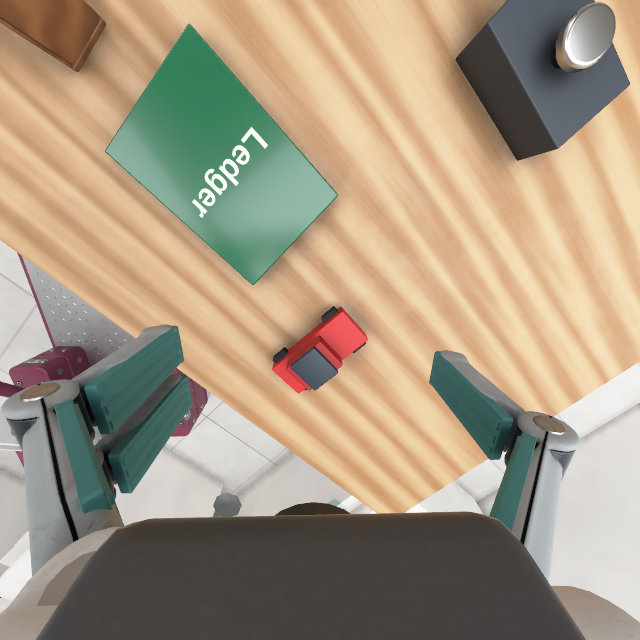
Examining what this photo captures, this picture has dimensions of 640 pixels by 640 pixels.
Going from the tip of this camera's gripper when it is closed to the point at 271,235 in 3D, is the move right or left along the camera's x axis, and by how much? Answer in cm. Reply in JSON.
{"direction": "left", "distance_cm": 5.7}

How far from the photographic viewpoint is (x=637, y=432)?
138.3cm

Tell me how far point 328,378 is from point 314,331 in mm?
71

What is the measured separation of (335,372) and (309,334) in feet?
0.23

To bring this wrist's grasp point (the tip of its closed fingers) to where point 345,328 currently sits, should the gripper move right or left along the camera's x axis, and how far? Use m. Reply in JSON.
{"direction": "right", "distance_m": 0.041}

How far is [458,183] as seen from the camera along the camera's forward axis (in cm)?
34.1

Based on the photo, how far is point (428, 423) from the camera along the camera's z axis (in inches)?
18.72

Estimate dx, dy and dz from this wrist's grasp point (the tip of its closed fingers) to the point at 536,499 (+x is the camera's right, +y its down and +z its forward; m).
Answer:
(0.054, 0.018, -0.070)

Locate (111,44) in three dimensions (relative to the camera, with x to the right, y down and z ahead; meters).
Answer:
(-0.224, -0.296, 0.284)

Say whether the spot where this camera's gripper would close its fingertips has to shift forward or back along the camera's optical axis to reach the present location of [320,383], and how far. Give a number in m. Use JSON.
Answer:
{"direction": "forward", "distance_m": 0.241}

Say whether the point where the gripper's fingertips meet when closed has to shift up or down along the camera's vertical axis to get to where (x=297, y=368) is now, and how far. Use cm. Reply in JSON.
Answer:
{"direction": "down", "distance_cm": 4.3}

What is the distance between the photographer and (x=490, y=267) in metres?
0.38

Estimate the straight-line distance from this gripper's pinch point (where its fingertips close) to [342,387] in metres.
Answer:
0.33

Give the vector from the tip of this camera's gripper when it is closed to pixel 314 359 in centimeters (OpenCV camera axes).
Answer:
(-0.3, 3.0, 22.8)

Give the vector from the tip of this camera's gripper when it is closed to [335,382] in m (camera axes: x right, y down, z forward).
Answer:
(0.030, 0.081, 0.309)

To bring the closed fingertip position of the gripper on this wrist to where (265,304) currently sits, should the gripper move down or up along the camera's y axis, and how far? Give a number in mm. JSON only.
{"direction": "up", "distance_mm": 46}

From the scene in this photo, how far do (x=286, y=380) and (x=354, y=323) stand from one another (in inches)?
5.36

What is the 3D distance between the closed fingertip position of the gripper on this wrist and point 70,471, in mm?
91

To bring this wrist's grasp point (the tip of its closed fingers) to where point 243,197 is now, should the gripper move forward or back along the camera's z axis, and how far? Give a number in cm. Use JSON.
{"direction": "forward", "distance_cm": 18.9}

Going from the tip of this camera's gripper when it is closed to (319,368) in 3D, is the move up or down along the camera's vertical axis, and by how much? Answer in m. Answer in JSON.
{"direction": "down", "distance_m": 0.043}
